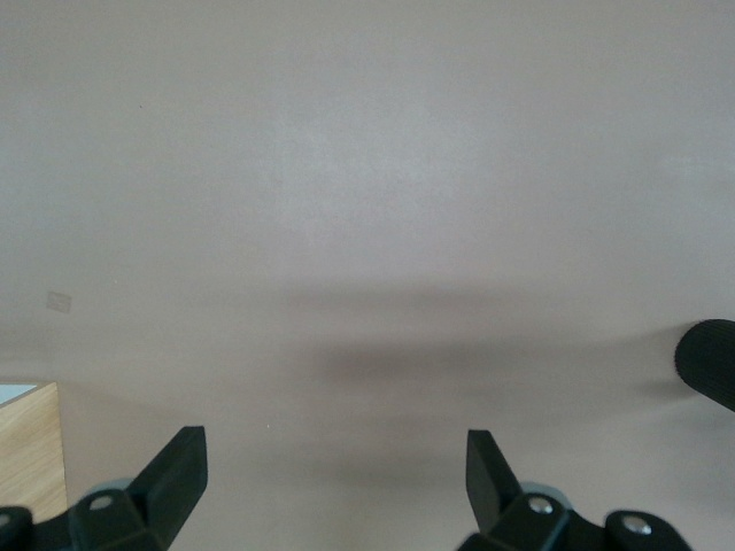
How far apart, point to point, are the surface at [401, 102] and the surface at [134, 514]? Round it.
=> Approximately 0.49 m
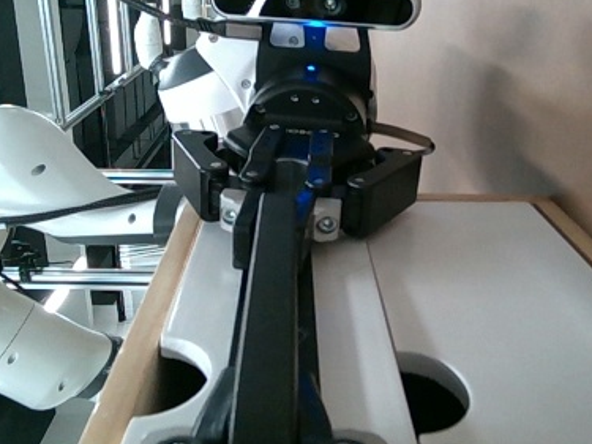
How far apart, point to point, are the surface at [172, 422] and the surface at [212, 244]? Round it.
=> Approximately 0.11 m
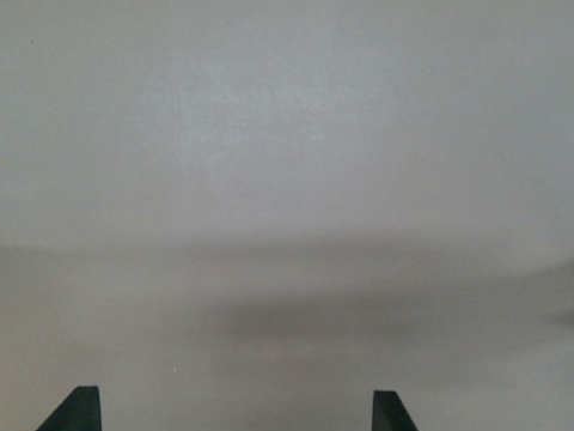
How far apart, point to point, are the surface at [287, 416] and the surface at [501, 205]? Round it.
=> Approximately 0.36 m
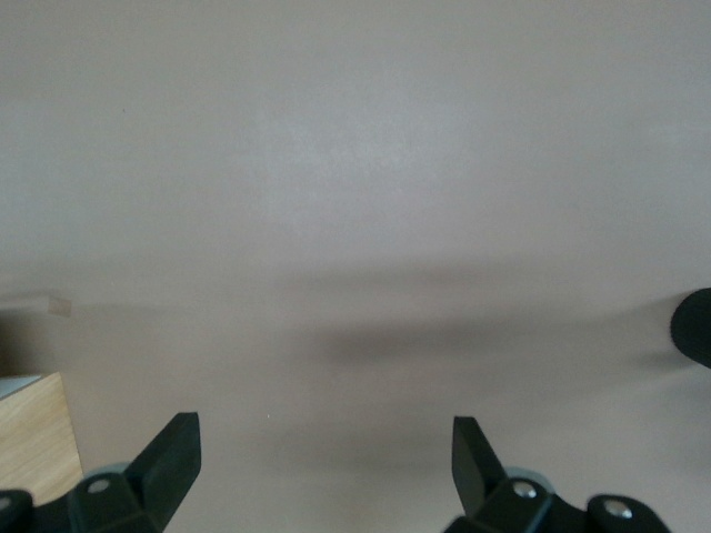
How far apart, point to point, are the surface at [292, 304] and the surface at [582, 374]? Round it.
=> Approximately 0.37 m
